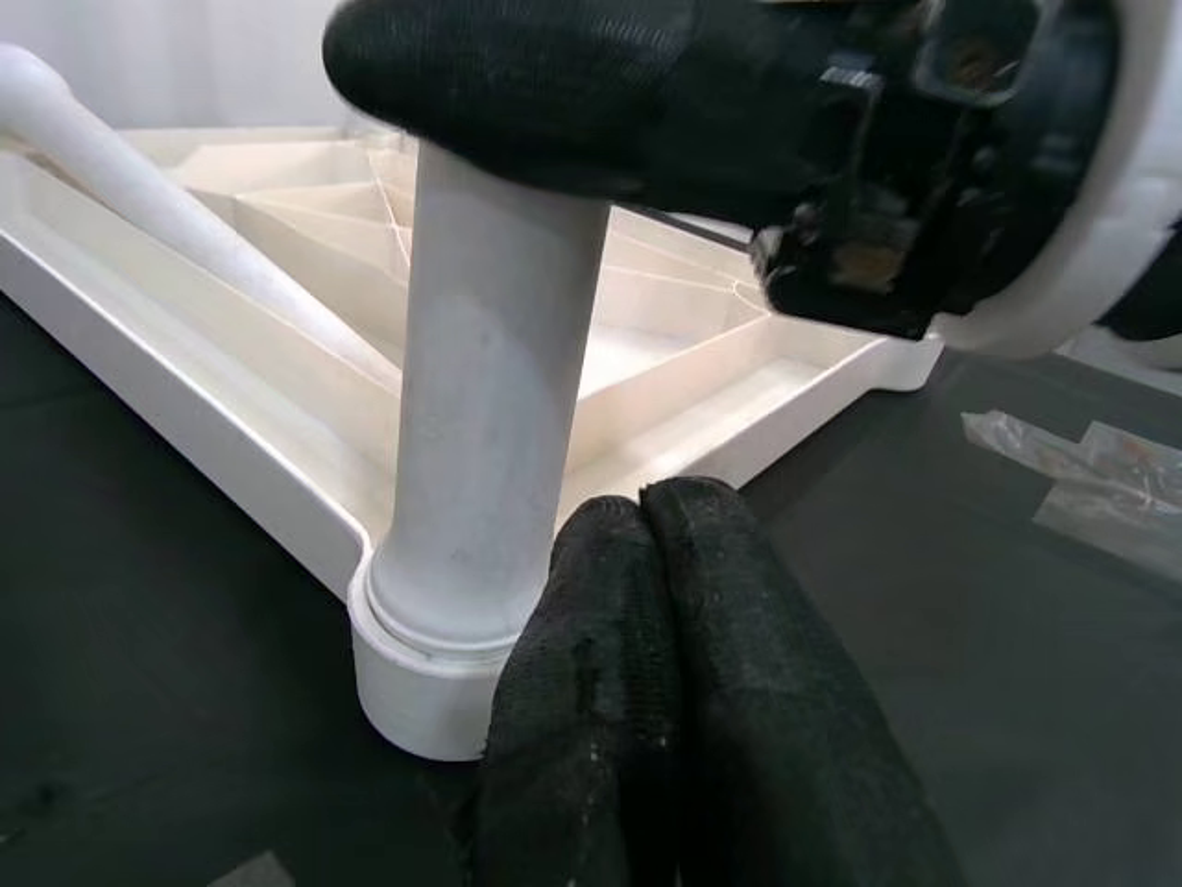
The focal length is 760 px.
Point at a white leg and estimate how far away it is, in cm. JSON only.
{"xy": [506, 254], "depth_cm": 10.8}
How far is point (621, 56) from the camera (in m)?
0.076
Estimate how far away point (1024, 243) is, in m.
0.085
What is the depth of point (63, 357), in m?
0.295
